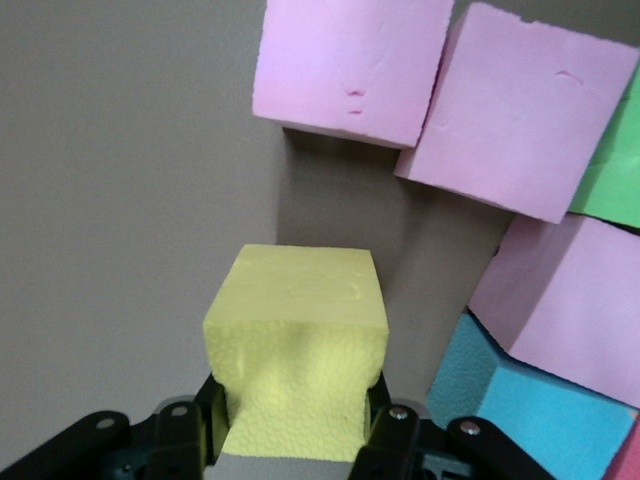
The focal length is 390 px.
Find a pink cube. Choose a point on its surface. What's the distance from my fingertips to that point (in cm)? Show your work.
Where the fingertips would meet: pixel (298, 390), depth: about 16.4 cm
Pink cube: pixel (556, 297), depth: about 15.0 cm
Forward = object depth - fingertip depth = 15.0 - 16.4 = -1.4 cm
Right of the fingertips: about 10.1 cm
Down from the fingertips: about -4.2 cm
Straight-line distance = sqrt(forward^2 + right^2 + down^2) = sqrt((-1.4)^2 + 10.1^2 + (-4.2)^2) = 11.0 cm
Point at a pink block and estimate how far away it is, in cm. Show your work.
Location: (347, 69)
Opposite edges: (260, 48), (435, 75)
Size in the image = sqrt((435 - 260)^2 + (75 - 48)^2) = 177 px
Physical size: about 6.2 cm
Depth = focal length * physical size / size in the image = 390 * 6.2 / 177 = 13.7 cm
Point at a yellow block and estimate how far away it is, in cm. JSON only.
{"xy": [296, 330], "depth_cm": 12.7}
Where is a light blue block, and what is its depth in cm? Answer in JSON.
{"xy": [570, 427], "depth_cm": 16.0}
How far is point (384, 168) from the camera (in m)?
0.20
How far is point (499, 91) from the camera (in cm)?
13.5
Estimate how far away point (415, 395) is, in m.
0.23
